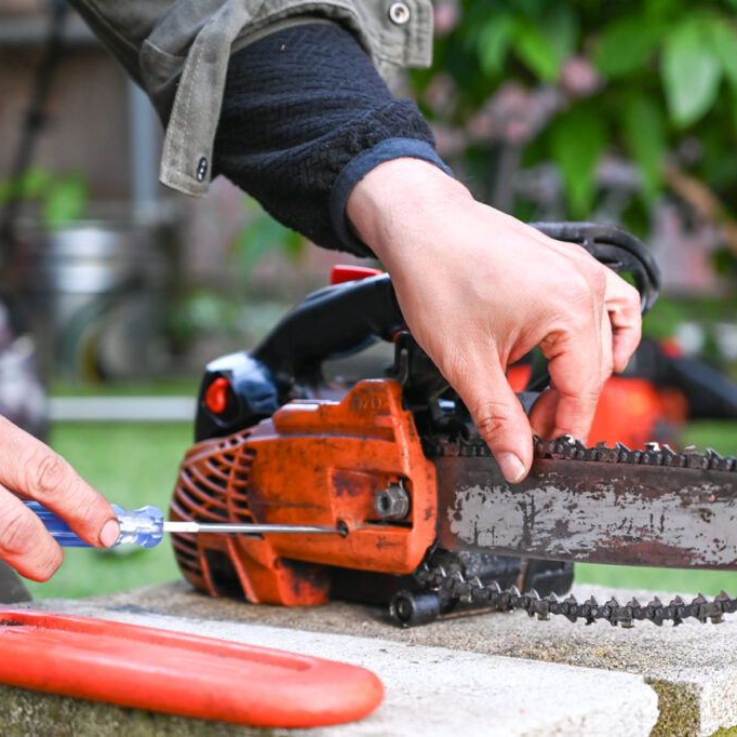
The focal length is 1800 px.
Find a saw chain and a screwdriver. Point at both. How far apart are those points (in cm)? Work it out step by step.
Saw chain: pixel (677, 603), depth ≈ 99.5 cm
Screwdriver: pixel (157, 526), depth ≈ 99.1 cm
Offset in the image plane ≈ 29.0 cm
Depth offset = 99.5 − 99.1 = 0.4 cm
Distance = √(offset in the image plane² + depth offset²) = √(29.0² + 0.4²) = 29.0 cm
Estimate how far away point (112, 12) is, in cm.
110.4
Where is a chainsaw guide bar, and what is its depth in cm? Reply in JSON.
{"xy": [705, 484], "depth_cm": 96.6}
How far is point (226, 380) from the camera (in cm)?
118.2
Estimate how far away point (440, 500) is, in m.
1.047
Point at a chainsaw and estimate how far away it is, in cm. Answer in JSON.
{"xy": [461, 495], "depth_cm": 103.6}
